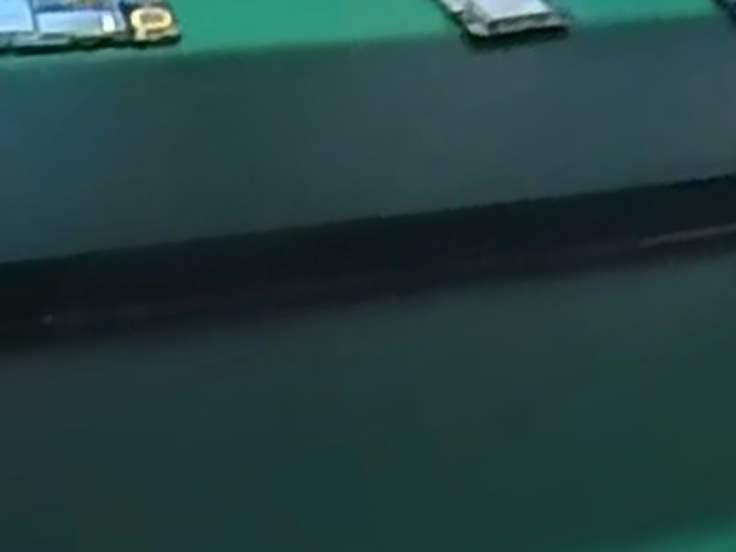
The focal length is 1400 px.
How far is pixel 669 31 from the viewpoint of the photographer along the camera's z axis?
33.18 inches

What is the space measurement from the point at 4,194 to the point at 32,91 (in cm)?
6.1

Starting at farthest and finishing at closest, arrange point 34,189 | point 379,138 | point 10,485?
point 379,138 → point 34,189 → point 10,485

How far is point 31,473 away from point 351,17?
374 millimetres

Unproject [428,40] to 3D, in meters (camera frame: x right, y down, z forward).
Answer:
(0.034, -0.133, 0.791)

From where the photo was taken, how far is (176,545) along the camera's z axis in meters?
0.487

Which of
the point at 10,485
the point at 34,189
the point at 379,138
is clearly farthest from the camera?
the point at 379,138

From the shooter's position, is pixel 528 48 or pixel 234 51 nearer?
pixel 234 51

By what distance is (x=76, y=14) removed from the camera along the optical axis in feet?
2.451

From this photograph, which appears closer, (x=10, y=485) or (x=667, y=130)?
(x=10, y=485)

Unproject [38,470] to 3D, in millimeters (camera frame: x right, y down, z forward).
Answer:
(-117, 69, 502)

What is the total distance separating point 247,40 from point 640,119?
25.3cm

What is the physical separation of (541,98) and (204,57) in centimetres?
20.9

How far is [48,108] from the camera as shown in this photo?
0.699 metres

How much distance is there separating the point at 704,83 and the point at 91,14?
372mm

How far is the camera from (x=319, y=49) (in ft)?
2.500

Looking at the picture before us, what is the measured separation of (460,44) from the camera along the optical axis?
2.618ft

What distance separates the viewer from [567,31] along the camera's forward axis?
821 mm

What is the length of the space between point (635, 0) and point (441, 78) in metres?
0.146

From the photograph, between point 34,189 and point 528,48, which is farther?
point 528,48

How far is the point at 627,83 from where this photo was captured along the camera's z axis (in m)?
0.843

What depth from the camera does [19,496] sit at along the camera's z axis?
48.8 centimetres

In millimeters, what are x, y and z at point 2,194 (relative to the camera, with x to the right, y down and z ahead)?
(-174, -39, 674)
